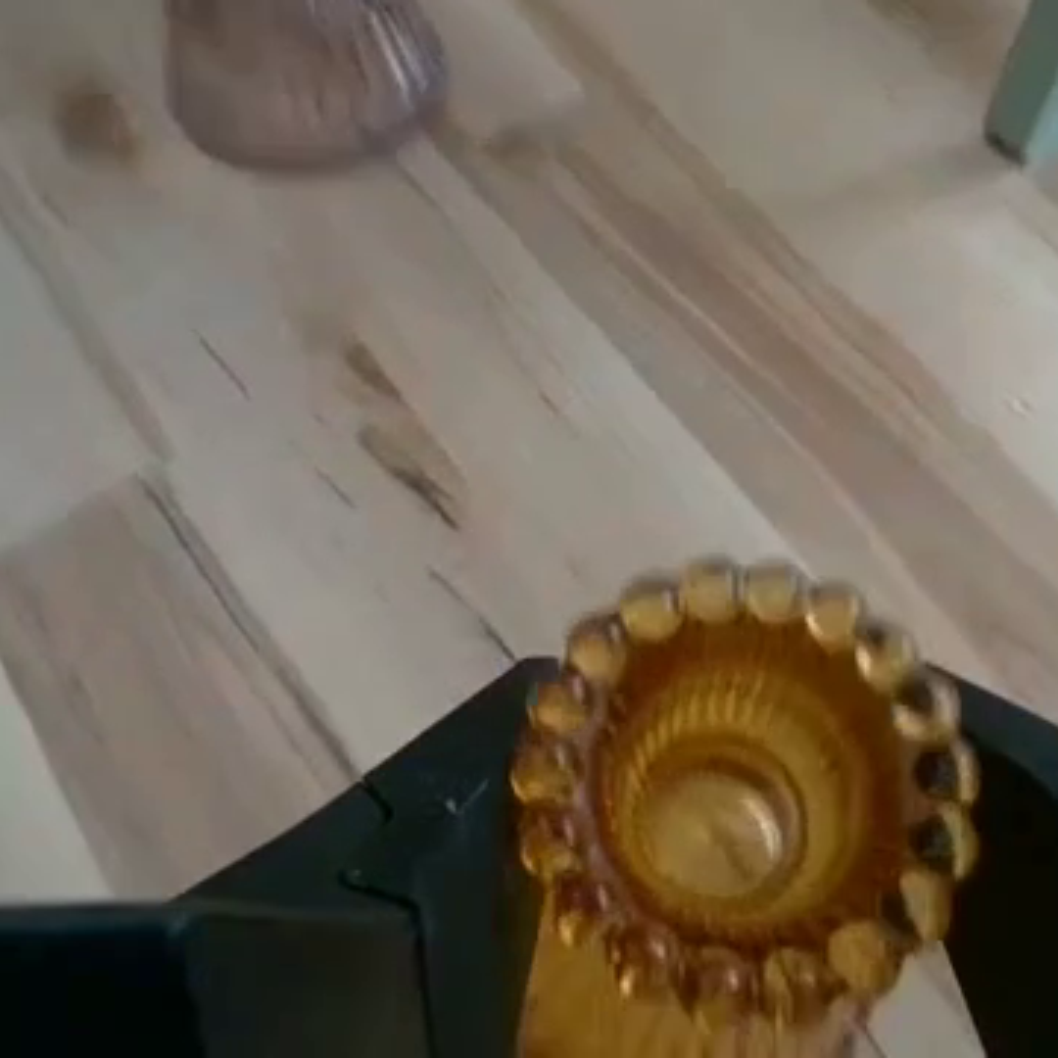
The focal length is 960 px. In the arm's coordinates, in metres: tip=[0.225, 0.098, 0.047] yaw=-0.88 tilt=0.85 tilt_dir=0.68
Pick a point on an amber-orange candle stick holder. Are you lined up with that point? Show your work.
Amber-orange candle stick holder: at (727, 800)
Spot straight below the gripper: (740, 699)
Offset right in the picture ≈ -0.004 m
Offset up in the picture ≈ -0.015 m
Picture right, in the arm's axes = (cos(yaw), sin(yaw)) = (cos(-0.88), sin(-0.88)) = (0.637, -0.771)
Picture up, in the arm's axes = (-sin(yaw), cos(yaw)) = (0.771, 0.637)
Move = offset right × picture right + offset up × picture up = -0.004 × (0.637, -0.771) + (-0.015) × (0.771, 0.637) = (-0.014, -0.006) m
Target = tip + move = (0.225, 0.098) + (-0.014, -0.006) = (0.211, 0.092) m
Length of the move = √((-0.014)² + (-0.006)²) = 0.015 m
Lined up (within 0.02 m)? 0.015 < 0.02, so yes
